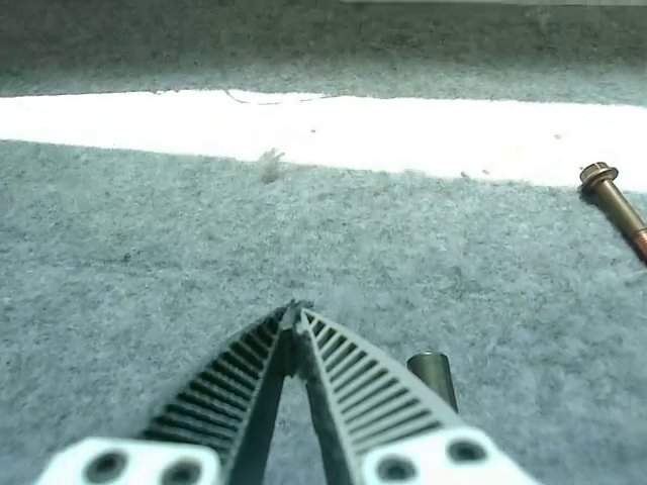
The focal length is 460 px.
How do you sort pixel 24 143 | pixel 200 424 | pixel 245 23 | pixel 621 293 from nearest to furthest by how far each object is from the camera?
pixel 200 424
pixel 621 293
pixel 24 143
pixel 245 23

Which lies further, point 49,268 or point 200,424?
point 49,268

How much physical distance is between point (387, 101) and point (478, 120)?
0.06m

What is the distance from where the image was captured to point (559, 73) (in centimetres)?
33.4

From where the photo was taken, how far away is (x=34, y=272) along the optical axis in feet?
0.80

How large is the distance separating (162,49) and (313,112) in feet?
0.50

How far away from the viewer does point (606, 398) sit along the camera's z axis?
0.636 feet

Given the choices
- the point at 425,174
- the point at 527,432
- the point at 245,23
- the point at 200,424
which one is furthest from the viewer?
the point at 245,23

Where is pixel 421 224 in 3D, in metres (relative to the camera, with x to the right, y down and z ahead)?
(0.054, -0.009, 0.254)

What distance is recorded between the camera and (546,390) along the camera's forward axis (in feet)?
0.65

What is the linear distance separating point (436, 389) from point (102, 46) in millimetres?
371

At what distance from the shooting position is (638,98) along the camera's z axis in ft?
1.03

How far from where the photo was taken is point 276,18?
1.296 feet

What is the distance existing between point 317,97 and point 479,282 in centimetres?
17.8

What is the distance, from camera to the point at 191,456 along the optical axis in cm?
7.1

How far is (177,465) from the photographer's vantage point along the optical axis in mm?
70

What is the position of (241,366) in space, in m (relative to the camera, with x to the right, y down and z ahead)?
(-0.019, 0.028, 0.103)

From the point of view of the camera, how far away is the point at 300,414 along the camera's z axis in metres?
0.19

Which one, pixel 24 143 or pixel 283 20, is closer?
pixel 24 143

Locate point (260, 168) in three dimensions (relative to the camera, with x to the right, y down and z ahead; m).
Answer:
(-0.040, -0.046, 0.286)

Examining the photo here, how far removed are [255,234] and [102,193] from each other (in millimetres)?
102

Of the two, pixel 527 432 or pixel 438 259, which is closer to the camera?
pixel 527 432

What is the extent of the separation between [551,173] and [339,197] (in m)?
0.13
